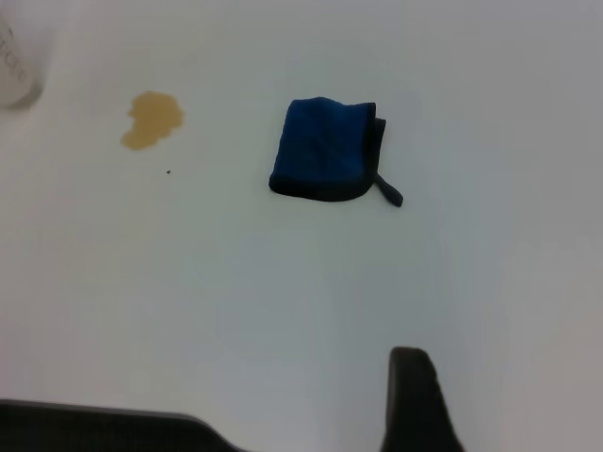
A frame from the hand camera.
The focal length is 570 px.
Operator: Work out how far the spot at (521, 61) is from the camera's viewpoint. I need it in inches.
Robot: Looks like 26.5 inches.
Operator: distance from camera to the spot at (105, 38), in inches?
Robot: That's 27.9 inches.
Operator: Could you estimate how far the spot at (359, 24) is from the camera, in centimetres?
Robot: Maybe 71.4 centimetres.
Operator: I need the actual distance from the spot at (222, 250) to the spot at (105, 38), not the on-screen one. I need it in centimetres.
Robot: It's about 34.3 centimetres.
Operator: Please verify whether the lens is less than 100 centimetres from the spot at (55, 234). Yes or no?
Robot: yes
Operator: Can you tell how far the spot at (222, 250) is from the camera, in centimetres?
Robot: It's 54.7 centimetres away.
